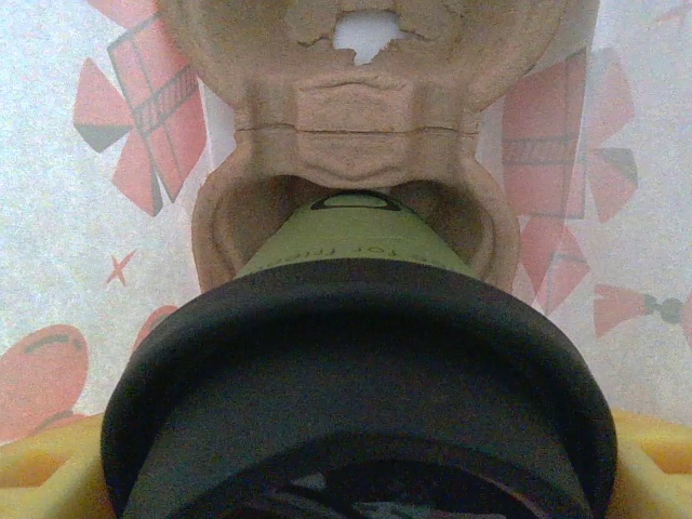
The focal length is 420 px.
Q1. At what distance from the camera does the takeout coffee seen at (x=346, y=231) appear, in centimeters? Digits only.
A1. 8.5

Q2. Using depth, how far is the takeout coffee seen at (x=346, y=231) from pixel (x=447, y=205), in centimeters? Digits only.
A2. 6.0

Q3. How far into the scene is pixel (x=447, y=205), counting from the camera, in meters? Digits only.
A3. 0.135

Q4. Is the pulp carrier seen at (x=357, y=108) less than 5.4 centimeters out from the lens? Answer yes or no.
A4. no

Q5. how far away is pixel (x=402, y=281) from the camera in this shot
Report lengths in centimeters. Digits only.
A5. 5.6

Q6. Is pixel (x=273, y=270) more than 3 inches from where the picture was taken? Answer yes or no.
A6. no

